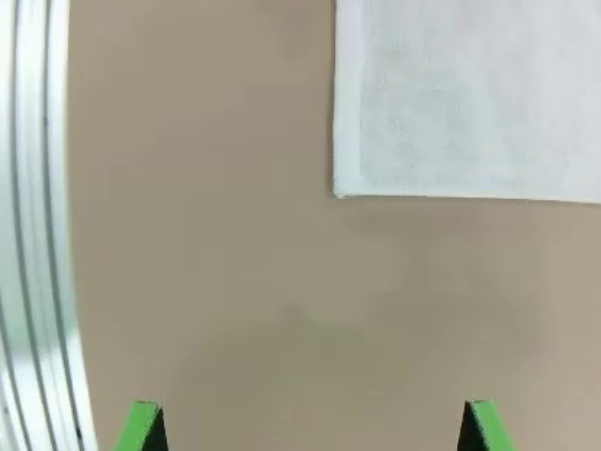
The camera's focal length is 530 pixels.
[request] how far away is the towel at pixel [518, 58] from the camera in this shot
[reply] Its depth is about 324 mm.
[request] Camera distance of the spot at pixel [277, 6]?
[reply] I'd say 294 mm.
[request] Guess how far the spot at pixel [71, 180] is from the lens.
[reply] 293 mm.
[request] Give me the range from the camera to the spot at pixel [251, 77].
[reply] It's about 300 mm away.
[request] depth of the spot at pixel [527, 337]
[reply] Depth: 370 mm.
[request] how about the spot at pixel [472, 354], is it farther than 200 mm from the camera
[reply] Yes.
[request] Which one is deeper in the image, the spot at pixel [591, 325] or the spot at pixel [321, 264]?
[reply] I'd go with the spot at pixel [591, 325].
